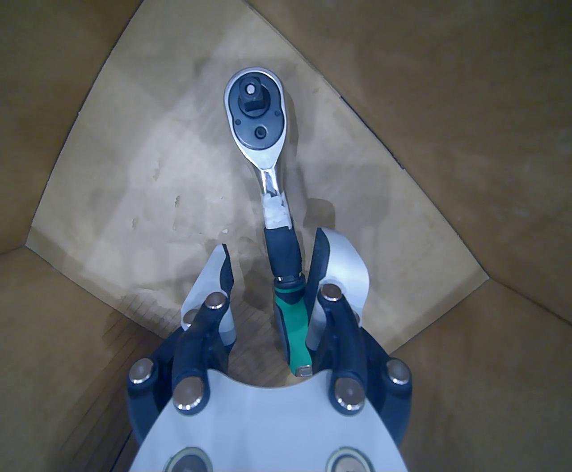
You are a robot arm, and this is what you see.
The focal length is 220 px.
is the camera less than 30 cm away from the box floor located at [147, 179]
(yes/no)
Yes.
For this image, is the surface at [153, 343] less than 7 cm away from the camera? (yes/no)
No.
Along the viewing direction, how far away is the ratchet wrench located at [256, 115]? A rough figure will do.
10 cm.
Work out which of the surface at [64, 163] and the surface at [227, 275] is closer to the camera.
The surface at [227, 275].
Work out how far the surface at [234, 105] is from the camera's viewpoint. A rough figure will do.
10 cm.
